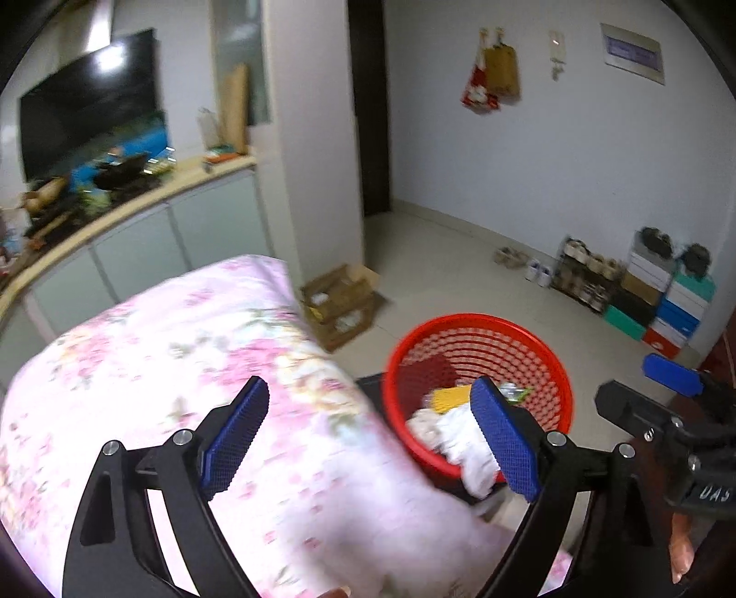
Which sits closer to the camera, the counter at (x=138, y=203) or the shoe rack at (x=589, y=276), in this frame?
the counter
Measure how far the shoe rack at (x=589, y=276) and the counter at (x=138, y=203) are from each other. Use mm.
2148 mm
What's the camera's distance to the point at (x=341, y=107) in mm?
828 mm
